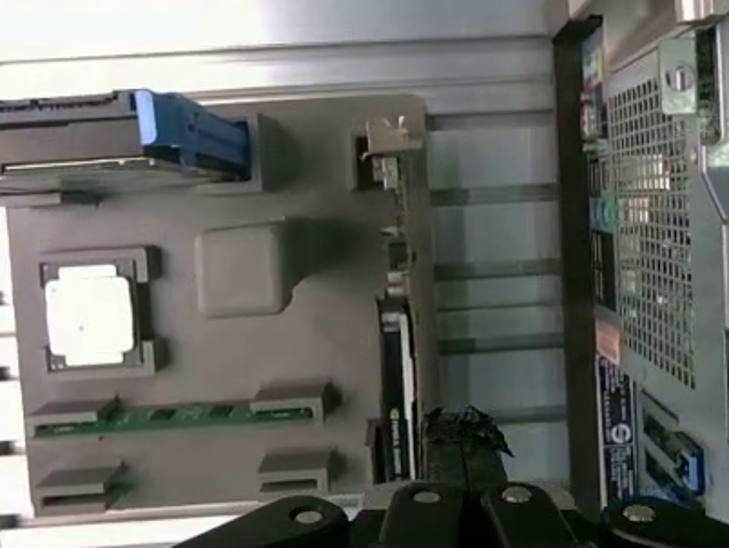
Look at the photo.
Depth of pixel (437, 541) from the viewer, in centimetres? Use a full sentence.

Along the camera's viewing axis, pixel (437, 541) is 9.6 cm out.

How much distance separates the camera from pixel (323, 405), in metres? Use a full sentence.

Along the camera's viewing axis, pixel (323, 405) is 0.364 m out.

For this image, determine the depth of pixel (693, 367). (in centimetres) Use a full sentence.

The z-distance from the camera to pixel (693, 367) is 23.7 cm.

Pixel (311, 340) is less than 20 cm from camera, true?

No.

